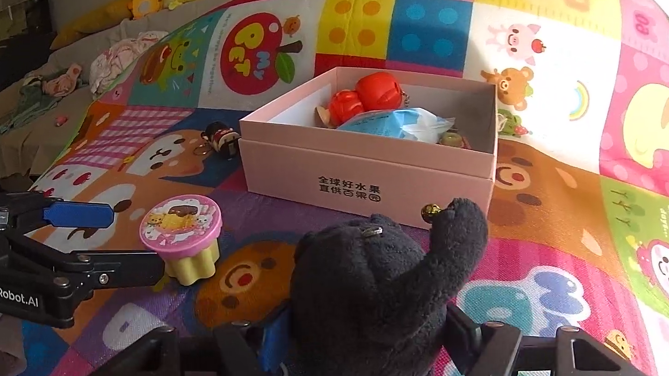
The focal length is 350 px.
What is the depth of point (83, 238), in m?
0.249
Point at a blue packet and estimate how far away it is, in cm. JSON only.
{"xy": [399, 123], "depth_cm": 25.9}
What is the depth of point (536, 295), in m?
0.199
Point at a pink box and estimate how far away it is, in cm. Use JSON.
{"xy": [362, 172], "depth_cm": 24.2}
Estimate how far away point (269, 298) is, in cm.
20.7
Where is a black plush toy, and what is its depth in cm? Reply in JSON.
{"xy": [380, 292], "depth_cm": 10.2}
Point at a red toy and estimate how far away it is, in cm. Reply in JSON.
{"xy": [367, 98], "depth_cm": 35.1}
